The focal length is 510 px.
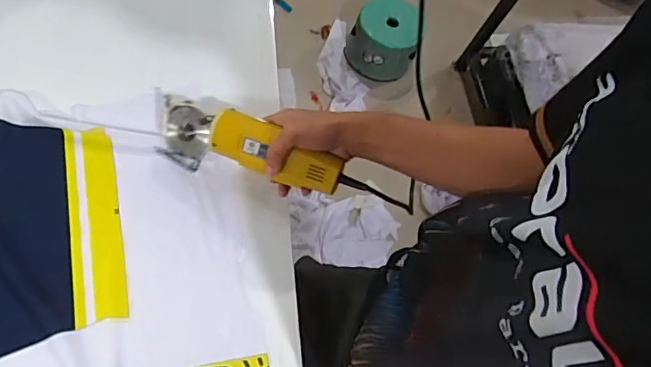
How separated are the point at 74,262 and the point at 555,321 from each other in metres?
0.521

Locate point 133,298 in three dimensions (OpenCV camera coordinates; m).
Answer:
(-0.229, 0.136, 0.590)

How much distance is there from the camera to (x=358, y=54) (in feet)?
5.458

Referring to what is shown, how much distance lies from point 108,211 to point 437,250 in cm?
39.9

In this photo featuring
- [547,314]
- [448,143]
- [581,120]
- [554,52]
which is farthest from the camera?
[554,52]

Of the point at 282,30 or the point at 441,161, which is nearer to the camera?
the point at 441,161

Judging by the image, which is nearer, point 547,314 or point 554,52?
point 547,314

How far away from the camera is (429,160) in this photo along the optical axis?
57.2 centimetres

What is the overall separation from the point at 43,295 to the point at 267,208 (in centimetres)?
29.0

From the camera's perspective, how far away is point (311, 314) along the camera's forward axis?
2.446 ft

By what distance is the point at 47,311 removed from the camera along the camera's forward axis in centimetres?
55.9

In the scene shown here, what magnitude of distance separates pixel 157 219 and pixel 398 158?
31.1cm

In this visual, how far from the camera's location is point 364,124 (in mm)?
584

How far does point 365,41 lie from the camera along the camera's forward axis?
1.640 m

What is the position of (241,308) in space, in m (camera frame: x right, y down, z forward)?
(-0.102, 0.150, 0.617)

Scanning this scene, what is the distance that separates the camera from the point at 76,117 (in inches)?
26.05

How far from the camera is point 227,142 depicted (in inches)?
24.40

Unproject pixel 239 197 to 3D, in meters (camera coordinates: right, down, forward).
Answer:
(-0.115, 0.019, 0.674)

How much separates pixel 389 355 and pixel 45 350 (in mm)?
377

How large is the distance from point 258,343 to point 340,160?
0.236 metres

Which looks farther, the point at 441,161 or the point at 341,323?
the point at 341,323

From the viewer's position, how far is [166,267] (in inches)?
24.27

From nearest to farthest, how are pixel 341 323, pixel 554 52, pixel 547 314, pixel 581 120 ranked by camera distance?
pixel 547 314
pixel 581 120
pixel 341 323
pixel 554 52
